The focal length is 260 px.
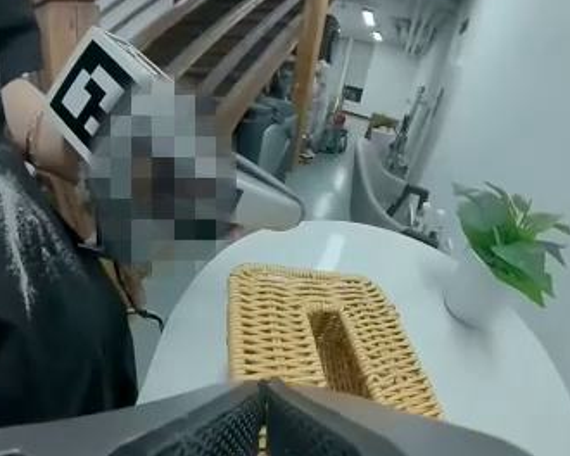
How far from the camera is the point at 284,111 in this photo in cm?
193.8

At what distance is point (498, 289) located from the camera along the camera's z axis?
10.66 inches

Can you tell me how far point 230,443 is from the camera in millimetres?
71

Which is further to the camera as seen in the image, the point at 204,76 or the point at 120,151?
the point at 204,76

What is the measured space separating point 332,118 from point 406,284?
3.54 m

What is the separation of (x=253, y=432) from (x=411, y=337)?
278 millimetres

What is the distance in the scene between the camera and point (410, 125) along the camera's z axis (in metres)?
3.24

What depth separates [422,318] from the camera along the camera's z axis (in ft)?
1.07

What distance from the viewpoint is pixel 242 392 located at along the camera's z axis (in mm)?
88

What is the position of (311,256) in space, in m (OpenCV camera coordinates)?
(0.041, 0.043, 0.398)

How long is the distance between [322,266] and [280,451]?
1.011ft

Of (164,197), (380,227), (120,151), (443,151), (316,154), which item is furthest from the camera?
(316,154)

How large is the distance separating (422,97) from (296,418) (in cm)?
383.4

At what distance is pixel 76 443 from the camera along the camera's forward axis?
3.9 cm

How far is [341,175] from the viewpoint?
2.88 meters

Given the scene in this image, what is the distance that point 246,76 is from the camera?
62.95 inches

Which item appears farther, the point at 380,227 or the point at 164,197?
the point at 380,227

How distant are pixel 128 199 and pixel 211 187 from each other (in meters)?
0.06

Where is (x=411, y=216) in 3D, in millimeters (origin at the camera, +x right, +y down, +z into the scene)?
(592, -58, 1177)

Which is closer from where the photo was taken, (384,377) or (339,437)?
(339,437)

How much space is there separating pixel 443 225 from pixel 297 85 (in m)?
1.94

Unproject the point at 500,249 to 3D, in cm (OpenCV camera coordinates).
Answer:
(24.1, 1.9, 25.2)

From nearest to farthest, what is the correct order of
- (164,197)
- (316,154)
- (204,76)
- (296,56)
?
(164,197), (204,76), (296,56), (316,154)
